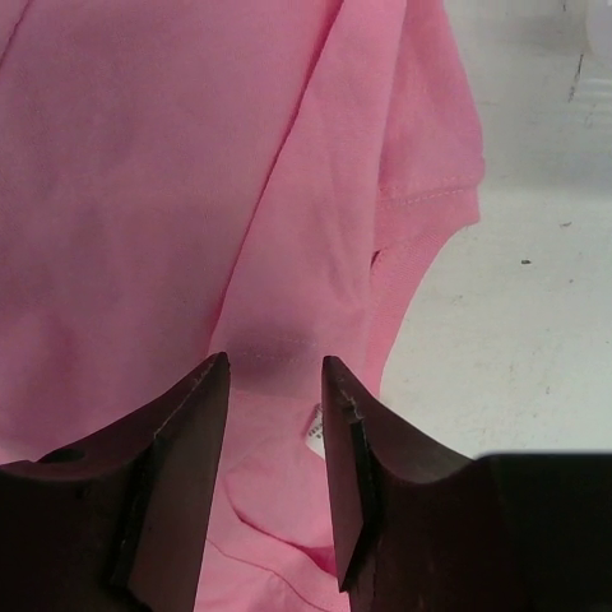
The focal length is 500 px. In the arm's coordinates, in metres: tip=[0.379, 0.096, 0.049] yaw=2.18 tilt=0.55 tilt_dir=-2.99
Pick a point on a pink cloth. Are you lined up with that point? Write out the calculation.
Pink cloth: pixel (137, 188)
Spot straight below the gripper: (262, 343)
Error right in the image ~ -0.034 m
Error up in the image ~ 0.051 m
Image right, in the arm's axes = (cos(yaw), sin(yaw)) = (cos(2.18), sin(2.18)) = (-0.572, 0.820)
Image up, in the arm's axes = (-sin(yaw), cos(yaw)) = (-0.820, -0.572)
Move = error right * image right + error up * image up = -0.034 * (-0.572, 0.820) + 0.051 * (-0.820, -0.572) = (-0.022, -0.057) m
New position = tip + move = (0.379, 0.096) + (-0.022, -0.057) = (0.357, 0.039) m
Length of the move = sqrt((-0.022)**2 + (-0.057)**2) = 0.061 m
Lined up (within 0.02 m)? 0.061 >= 0.02, so no
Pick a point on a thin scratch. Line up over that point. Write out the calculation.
Thin scratch: pixel (576, 79)
Spot straight below the gripper: (262, 343)
Error right in the image ~ 0.118 m
Error up in the image ~ 0.082 m
Image right, in the arm's axes = (cos(yaw), sin(yaw)) = (cos(2.18), sin(2.18)) = (-0.572, 0.820)
Image up, in the arm's axes = (-sin(yaw), cos(yaw)) = (-0.820, -0.572)
Move = error right * image right + error up * image up = 0.118 * (-0.572, 0.820) + 0.082 * (-0.820, -0.572) = (-0.135, 0.050) m
New position = tip + move = (0.379, 0.096) + (-0.135, 0.050) = (0.244, 0.146) m
Length of the move = sqrt((-0.135)**2 + 0.050**2) = 0.144 m
Lined up to begin with (within 0.02 m)? 0.144 >= 0.02, so no
